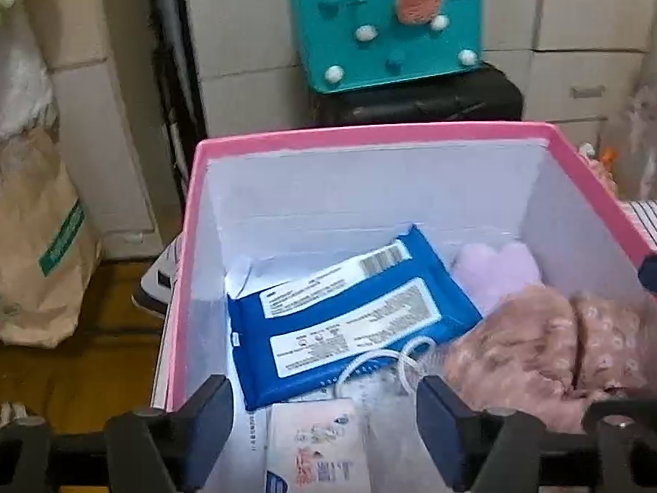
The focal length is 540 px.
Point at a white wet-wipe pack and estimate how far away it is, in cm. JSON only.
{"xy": [318, 469], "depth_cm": 20.6}
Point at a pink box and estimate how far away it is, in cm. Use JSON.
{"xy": [372, 137], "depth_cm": 27.8}
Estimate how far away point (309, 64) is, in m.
0.76
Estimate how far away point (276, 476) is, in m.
0.20
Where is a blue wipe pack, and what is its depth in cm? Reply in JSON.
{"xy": [350, 317], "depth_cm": 29.0}
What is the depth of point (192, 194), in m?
0.24
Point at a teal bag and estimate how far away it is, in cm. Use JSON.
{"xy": [386, 18], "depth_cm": 73.2}
